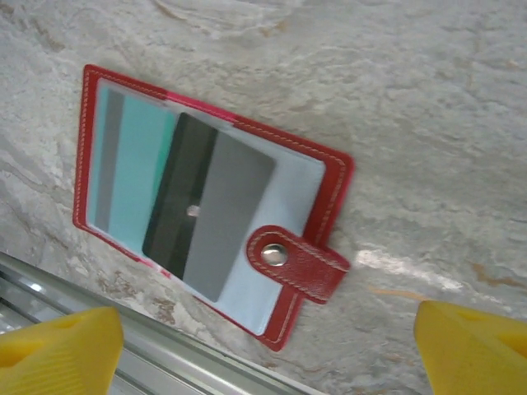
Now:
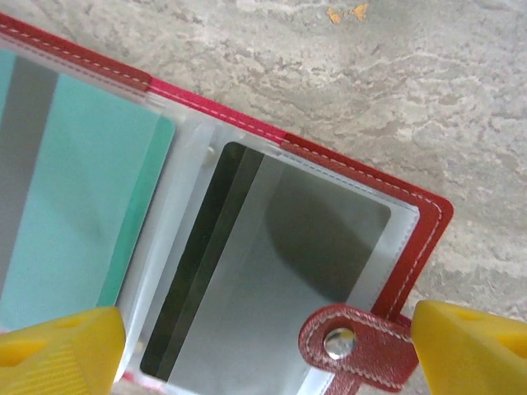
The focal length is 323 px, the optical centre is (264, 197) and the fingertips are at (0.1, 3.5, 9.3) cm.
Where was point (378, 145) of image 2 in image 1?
[301, 118]
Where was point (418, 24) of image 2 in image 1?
[321, 27]
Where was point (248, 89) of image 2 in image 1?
[220, 88]
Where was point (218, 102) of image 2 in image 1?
[200, 100]
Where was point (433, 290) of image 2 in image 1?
[354, 233]
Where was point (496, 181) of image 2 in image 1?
[397, 142]
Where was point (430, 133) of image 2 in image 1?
[338, 106]
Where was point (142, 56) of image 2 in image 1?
[167, 75]
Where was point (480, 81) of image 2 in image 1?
[373, 61]
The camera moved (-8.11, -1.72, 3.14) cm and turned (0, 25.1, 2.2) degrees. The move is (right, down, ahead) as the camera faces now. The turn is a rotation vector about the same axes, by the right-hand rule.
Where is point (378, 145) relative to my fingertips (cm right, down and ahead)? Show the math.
Same point in image 1: (301, 118)
Lens distortion: small
Without the rotation = (301, 118) rotated by (0, -25.1, -2.2) degrees = (152, 115)
Disparity in x = 152 - 378 = -226 px
Pixels from centre = 152 - 264 = -112 px
Depth = (focal length * move right - pixels from centre * move ahead) / disparity = (323 * (-8.11) - (-112) * 3.14) / (-226) = (-2619.53 - (-351.68)) / (-226) = -2267.85 / (-226) = 10.0 cm
Right of the camera = (x - centre x) * depth / focal length = (378 - 264) * 10.0 / 323 = 3.5 cm
Down from the camera = (y - centre y) * depth / focal length = (145 - 197) * 10.0 / 323 = -1.6 cm
Offset = (right, down, depth) - fingertips = (3.5, -1.6, 10.0) - (0.1, 3.5, 9.3) = (3.4, -5.1, 0.7) cm
Between the fingers? no
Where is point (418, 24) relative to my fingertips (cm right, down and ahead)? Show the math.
Same point in image 1: (321, 27)
Lens distortion: small
Without the rotation = (321, 27) rotated by (0, -25.1, -2.2) degrees = (170, 24)
Disparity in x = 170 - 418 = -248 px
Pixels from centre = 170 - 264 = -94 px
Depth = (focal length * move right - pixels from centre * move ahead) / disparity = (323 * (-8.11) - (-94) * 3.14) / (-248) = (-2619.53 - (-295.16)) / (-248) = -2324.37 / (-248) = 9.4 cm
Right of the camera = (x - centre x) * depth / focal length = (418 - 264) * 9.4 / 323 = 4.5 cm
Down from the camera = (y - centre y) * depth / focal length = (24 - 197) * 9.4 / 323 = -5.0 cm
Offset = (right, down, depth) - fingertips = (4.5, -5.0, 9.4) - (0.1, 3.5, 9.3) = (4.4, -8.5, 0.1) cm
Between the fingers? no
